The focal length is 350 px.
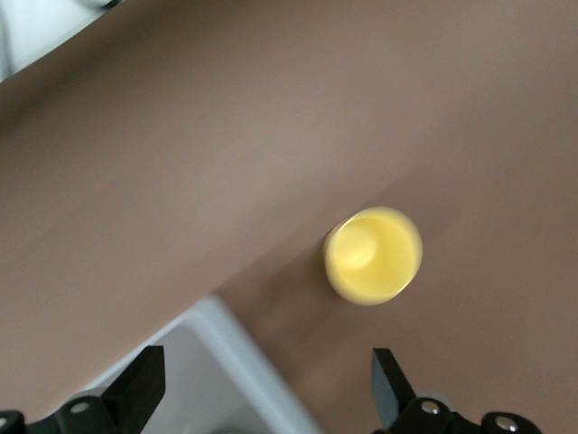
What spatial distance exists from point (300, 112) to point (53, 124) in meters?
0.249

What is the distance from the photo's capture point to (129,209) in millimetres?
359

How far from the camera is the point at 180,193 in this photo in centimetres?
36.1

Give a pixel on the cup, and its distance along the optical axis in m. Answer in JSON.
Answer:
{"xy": [374, 255], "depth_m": 0.375}

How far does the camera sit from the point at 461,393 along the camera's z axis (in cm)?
39.7

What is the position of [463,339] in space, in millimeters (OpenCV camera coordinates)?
(194, 134, 392)

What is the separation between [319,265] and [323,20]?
0.839 ft

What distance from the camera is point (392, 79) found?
0.366 meters

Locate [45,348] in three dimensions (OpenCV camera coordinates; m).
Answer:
(-0.258, 0.134, 0.363)

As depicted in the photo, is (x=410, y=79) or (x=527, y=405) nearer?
(x=410, y=79)

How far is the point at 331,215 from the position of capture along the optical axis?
1.222 feet

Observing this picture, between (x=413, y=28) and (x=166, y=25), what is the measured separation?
0.254 metres

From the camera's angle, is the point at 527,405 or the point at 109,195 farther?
the point at 527,405

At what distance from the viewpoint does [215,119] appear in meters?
0.359

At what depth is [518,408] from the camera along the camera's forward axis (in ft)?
1.317

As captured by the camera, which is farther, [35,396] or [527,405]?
[527,405]

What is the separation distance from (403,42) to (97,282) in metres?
0.406

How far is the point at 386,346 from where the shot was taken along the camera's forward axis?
1.270 feet
